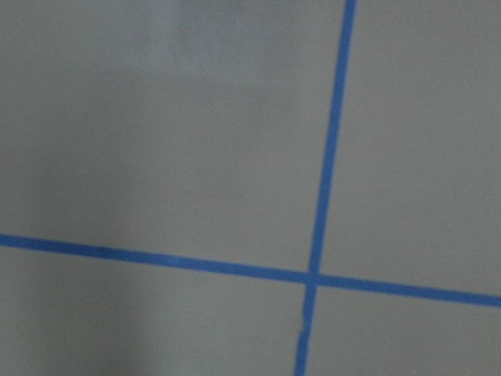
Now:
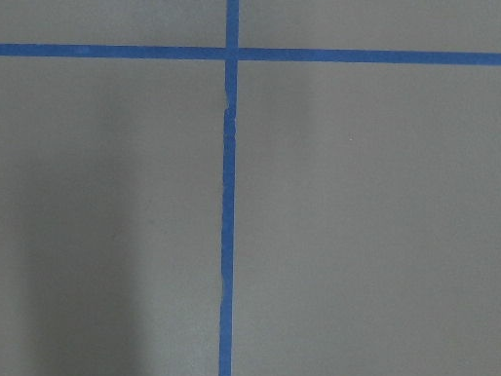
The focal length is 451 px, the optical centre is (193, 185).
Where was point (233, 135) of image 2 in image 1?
[305, 357]
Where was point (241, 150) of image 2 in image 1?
[311, 372]
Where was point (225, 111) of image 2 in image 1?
[300, 332]
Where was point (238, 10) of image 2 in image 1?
[321, 237]
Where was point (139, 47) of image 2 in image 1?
[225, 263]
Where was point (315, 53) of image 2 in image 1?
[389, 285]
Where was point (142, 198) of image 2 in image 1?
out of view
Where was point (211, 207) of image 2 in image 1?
out of view
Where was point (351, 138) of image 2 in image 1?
[414, 370]
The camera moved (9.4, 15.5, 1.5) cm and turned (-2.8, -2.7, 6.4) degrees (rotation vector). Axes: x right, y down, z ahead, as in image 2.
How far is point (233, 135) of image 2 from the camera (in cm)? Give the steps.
In image 1: (305, 357)
Lens distortion: small
Without the rotation = (305, 357) rotated by (2.8, 2.7, -6.4) degrees = (343, 320)
Disparity in y = 320 - 135 = 185 px
Pixels from centre = 320 - 185 = 135 px
Depth = (focal length · move down - pixels from centre · move ahead) / disparity = (451 · 15.5 - 135 · 1.5) / 185 = (6990.5 - 202.5) / 185 = 6788 / 185 = 36.7 cm
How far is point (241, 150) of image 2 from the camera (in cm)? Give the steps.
In image 1: (311, 372)
Lens distortion: small
Without the rotation = (311, 372) rotated by (2.8, 2.7, -6.4) degrees = (351, 334)
Disparity in y = 334 - 150 = 184 px
Pixels from centre = 334 - 185 = 149 px
Depth = (focal length · move down - pixels from centre · move ahead) / disparity = (451 · 15.5 - 149 · 1.5) / 184 = (6990.5 - 223.5) / 184 = 6767 / 184 = 36.8 cm
